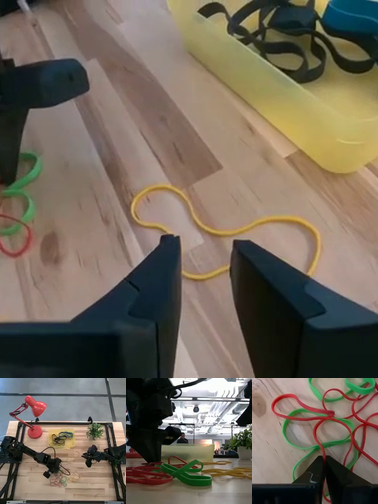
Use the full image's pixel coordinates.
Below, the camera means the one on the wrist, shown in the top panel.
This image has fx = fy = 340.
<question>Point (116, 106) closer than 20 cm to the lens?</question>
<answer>No.</answer>
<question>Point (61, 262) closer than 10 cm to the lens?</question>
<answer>No.</answer>
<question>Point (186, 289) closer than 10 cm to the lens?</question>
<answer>No.</answer>
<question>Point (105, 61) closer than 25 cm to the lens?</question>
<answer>No.</answer>
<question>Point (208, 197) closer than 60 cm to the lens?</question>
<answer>Yes.</answer>
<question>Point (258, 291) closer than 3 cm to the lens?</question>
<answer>No.</answer>
